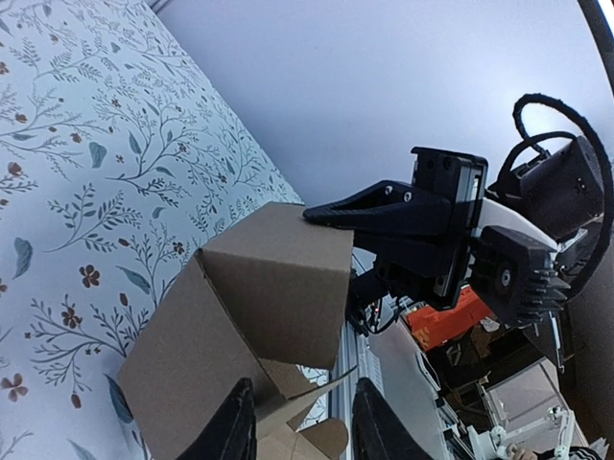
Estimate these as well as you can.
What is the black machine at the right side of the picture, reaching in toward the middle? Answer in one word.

Robot

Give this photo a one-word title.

Robotics

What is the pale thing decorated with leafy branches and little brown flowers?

A floral-patterned table covering

between the box located at 259,297 and pixel 191,154 which is further from camera

Pixel 191,154.

